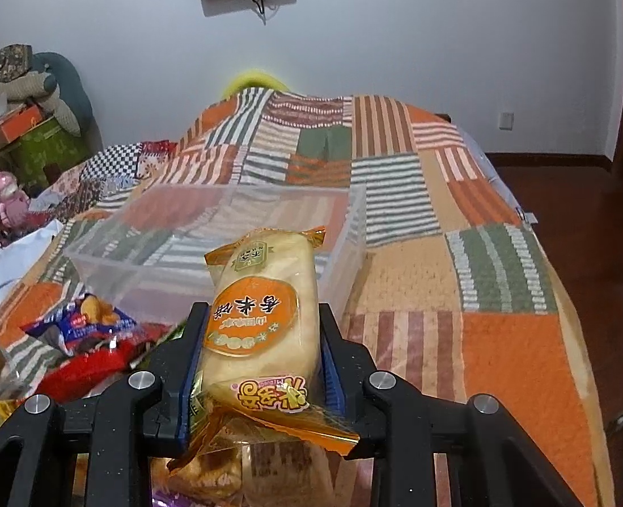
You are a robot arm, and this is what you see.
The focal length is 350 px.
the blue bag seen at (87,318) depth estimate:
9.7 inches.
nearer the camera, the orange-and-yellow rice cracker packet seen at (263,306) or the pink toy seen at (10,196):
The orange-and-yellow rice cracker packet.
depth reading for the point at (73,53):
50.0 inches.
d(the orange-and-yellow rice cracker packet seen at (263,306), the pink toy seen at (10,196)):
46.9 inches.
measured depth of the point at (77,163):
57.8 inches.
